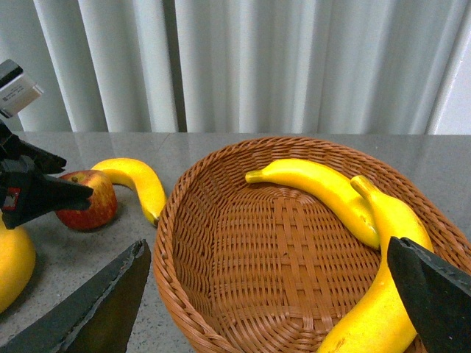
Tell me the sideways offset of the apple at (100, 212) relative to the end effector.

Left by 0.164 meters

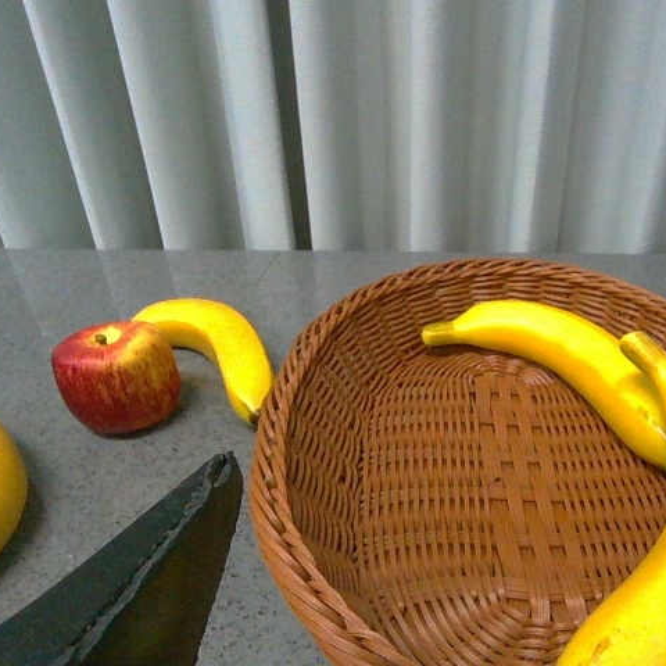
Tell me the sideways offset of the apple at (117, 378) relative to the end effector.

Left by 0.175 meters

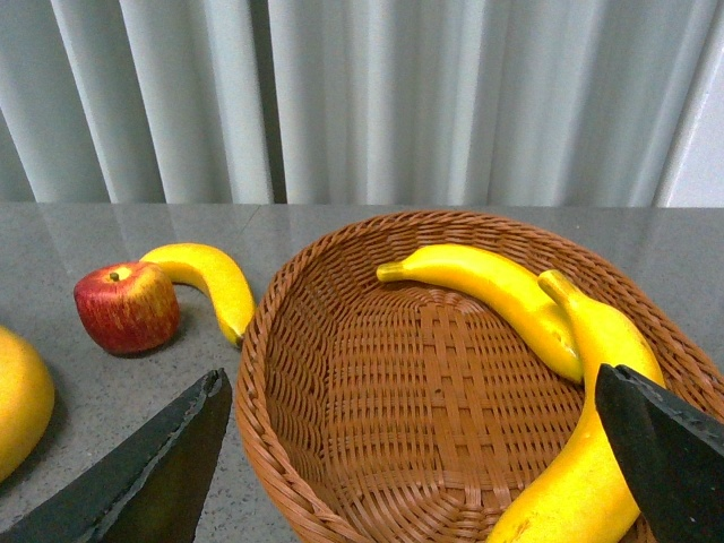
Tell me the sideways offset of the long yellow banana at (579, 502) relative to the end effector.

Right by 0.080 meters

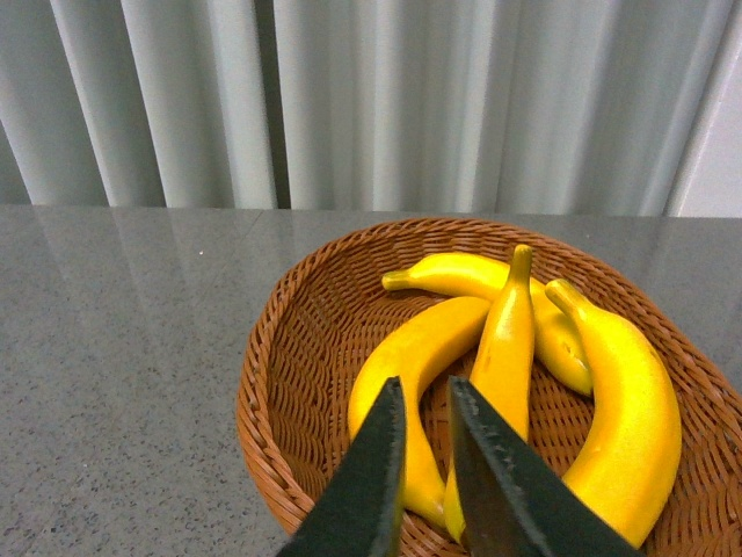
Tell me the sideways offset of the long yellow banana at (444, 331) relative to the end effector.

Right by 0.039 meters

